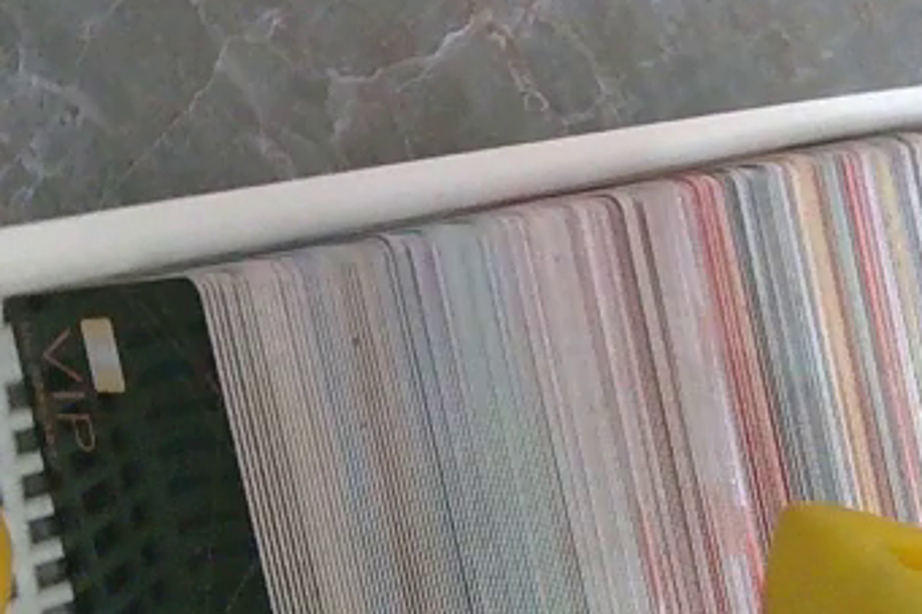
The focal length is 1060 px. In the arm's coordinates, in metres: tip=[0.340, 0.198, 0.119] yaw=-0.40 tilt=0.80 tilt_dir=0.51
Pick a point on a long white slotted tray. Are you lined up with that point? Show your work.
Long white slotted tray: pixel (325, 198)
Going straight down, the gripper lands at: (148, 469)
Error right in the picture ≈ 0.026 m
Error up in the picture ≈ 0.039 m
Picture right, in the arm's axes = (cos(yaw), sin(yaw)) = (cos(-0.40), sin(-0.40)) = (0.921, -0.389)
Picture up, in the arm's axes = (-sin(yaw), cos(yaw)) = (0.389, 0.921)
Move = error right · picture right + error up · picture up = 0.026 · (0.921, -0.389) + 0.039 · (0.389, 0.921) = (0.039, 0.026) m
Target = tip + move = (0.340, 0.198) + (0.039, 0.026) = (0.379, 0.224) m
Distance to move = √(0.039² + 0.026²) = 0.047 m
Lined up (within 0.02 m)? 0.047 ≥ 0.02, so no
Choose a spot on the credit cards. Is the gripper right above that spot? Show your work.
Credit cards: pixel (650, 409)
Going straight down, the gripper lands at: (148, 469)
Error right in the picture ≈ 0.079 m
Error up in the picture ≈ 0.005 m
Picture right, in the arm's axes = (cos(yaw), sin(yaw)) = (cos(-0.40), sin(-0.40)) = (0.921, -0.389)
Picture up, in the arm's axes = (-sin(yaw), cos(yaw)) = (0.389, 0.921)
Move = error right · picture right + error up · picture up = 0.079 · (0.921, -0.389) + 0.005 · (0.389, 0.921) = (0.075, -0.026) m
Target = tip + move = (0.340, 0.198) + (0.075, -0.026) = (0.415, 0.172) m
Distance to move = √(0.075² + (-0.026)²) = 0.079 m
Lined up (within 0.02 m)? 0.079 ≥ 0.02, so no
